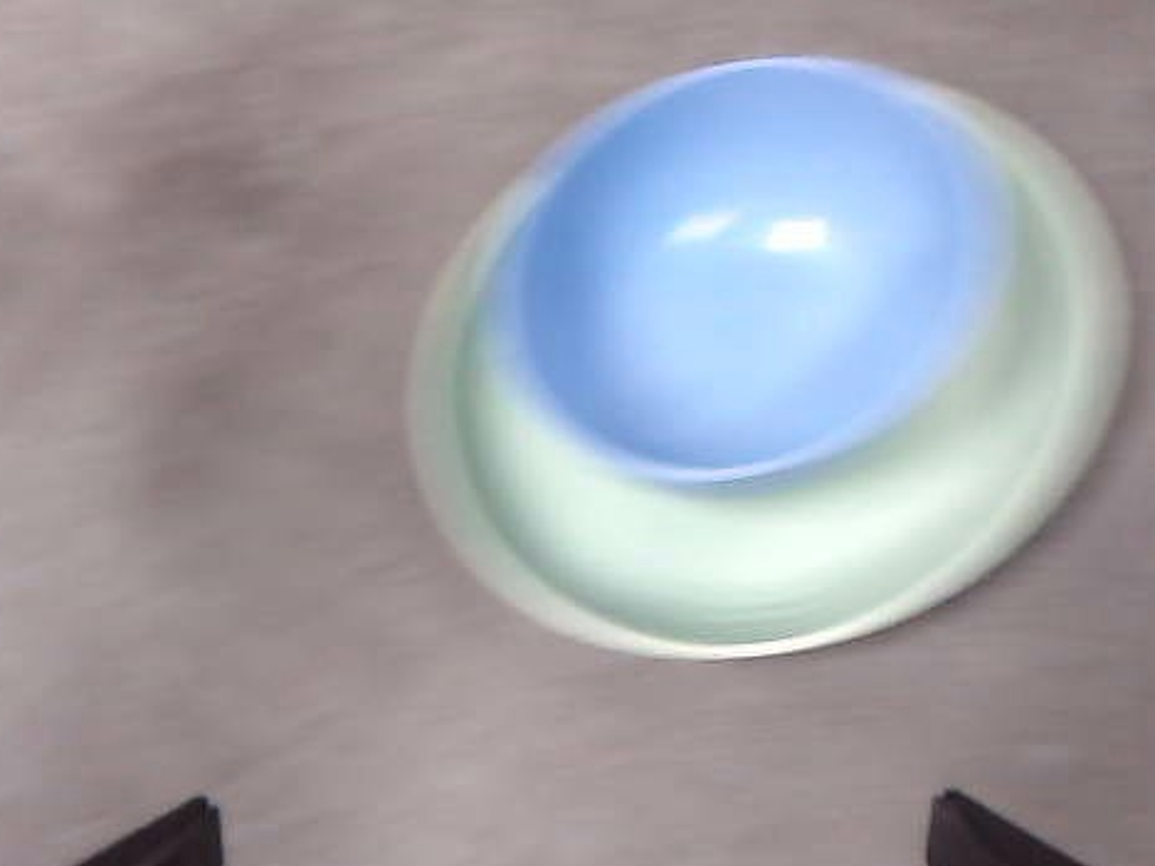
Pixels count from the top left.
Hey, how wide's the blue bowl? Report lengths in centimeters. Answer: approximately 13.6 cm
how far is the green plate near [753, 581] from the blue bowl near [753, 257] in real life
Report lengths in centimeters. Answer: approximately 11.6 cm
